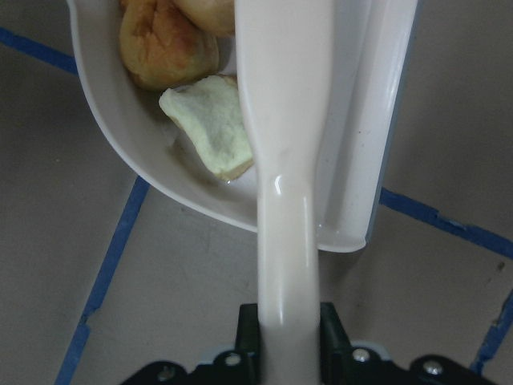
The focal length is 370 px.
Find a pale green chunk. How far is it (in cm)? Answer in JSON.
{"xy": [212, 132], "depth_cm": 21.4}
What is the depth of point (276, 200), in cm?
14.5
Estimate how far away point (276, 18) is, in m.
0.143
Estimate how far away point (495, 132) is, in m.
0.227
